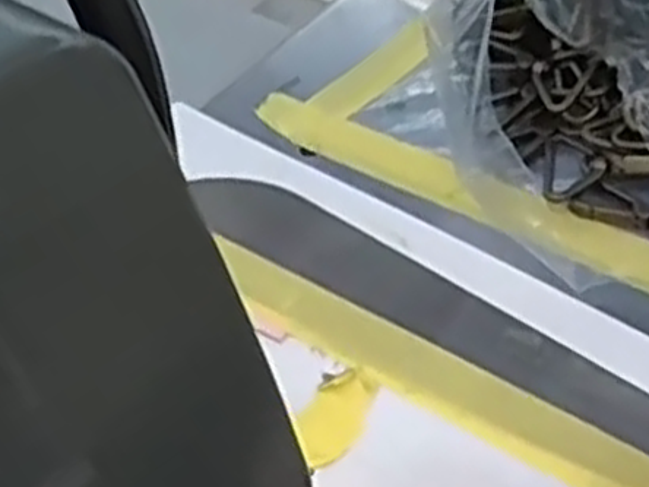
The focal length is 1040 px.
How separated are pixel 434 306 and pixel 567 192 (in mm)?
79

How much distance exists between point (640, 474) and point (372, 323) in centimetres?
11.6

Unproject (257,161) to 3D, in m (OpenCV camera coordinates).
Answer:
(-0.027, -0.035, 0.464)

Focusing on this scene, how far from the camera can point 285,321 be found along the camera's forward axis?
1.308 ft

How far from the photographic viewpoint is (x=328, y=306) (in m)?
0.401

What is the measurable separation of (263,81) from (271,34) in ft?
0.157

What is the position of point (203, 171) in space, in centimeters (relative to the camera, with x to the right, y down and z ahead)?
(-4.9, -3.0, 45.7)

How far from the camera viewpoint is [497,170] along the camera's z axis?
1.374ft

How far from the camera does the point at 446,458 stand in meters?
0.351

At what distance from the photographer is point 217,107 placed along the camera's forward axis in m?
0.495

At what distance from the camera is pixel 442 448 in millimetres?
354

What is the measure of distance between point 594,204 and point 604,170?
0.65 inches

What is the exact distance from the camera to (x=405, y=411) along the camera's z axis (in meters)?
0.365

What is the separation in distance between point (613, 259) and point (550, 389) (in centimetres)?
6.9

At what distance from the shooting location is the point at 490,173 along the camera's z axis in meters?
0.420

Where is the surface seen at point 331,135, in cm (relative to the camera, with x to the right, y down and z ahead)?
(0.4, -4.9, 47.8)

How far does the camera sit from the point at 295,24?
1.828ft

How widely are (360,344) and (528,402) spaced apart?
6.8 centimetres
